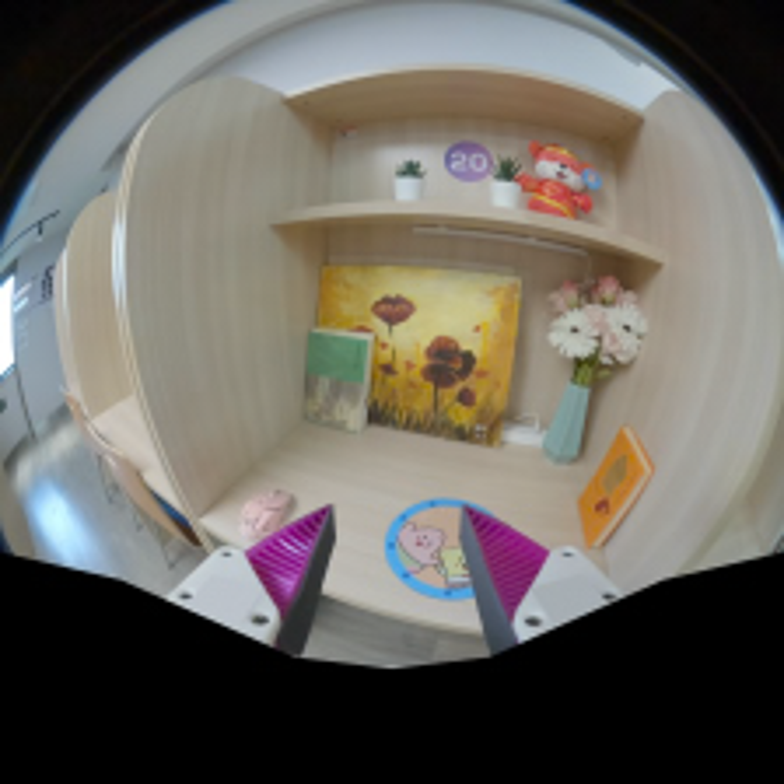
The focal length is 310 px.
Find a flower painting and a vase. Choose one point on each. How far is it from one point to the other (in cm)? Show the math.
Flower painting: pixel (446, 337), depth ≈ 68.3 cm
Vase: pixel (565, 435), depth ≈ 59.6 cm
Difference across the image ≈ 34.0 cm
Depth difference = 68.3 - 59.6 = 8.7 cm
Distance = √(difference across the image² + depth difference²) = √(34.0² + 8.7²) = 35.1 cm
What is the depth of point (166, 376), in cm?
37.3
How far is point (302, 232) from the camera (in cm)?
63.0
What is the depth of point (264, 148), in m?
0.41
